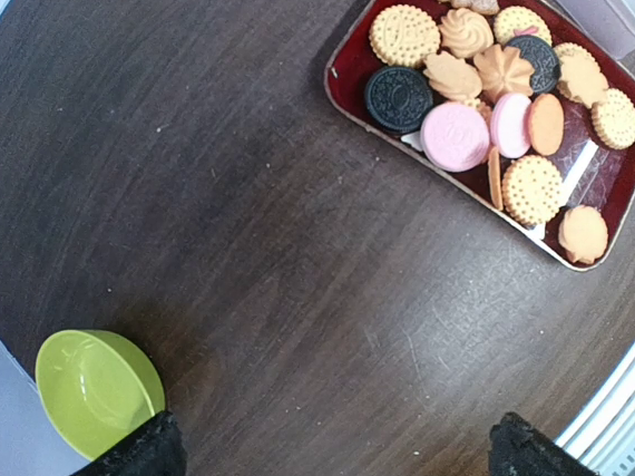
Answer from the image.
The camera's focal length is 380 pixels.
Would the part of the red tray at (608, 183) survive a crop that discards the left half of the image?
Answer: yes
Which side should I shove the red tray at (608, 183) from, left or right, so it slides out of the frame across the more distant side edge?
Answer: right
